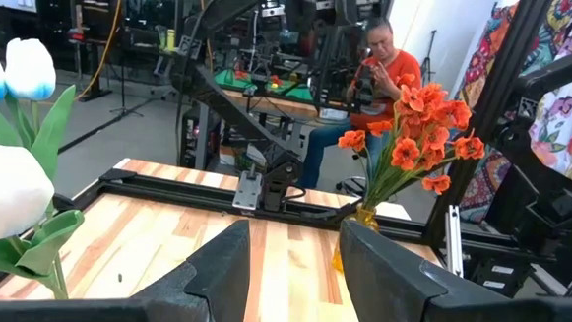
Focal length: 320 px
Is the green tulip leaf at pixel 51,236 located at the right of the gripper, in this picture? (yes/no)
no
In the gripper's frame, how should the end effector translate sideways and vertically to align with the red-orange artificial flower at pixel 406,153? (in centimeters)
right by 16; down by 5
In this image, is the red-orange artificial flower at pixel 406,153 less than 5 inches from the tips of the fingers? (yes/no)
no
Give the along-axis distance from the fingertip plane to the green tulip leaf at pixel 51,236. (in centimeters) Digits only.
3
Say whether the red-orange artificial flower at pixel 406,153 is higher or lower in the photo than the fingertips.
higher
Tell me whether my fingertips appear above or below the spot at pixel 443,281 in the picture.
above
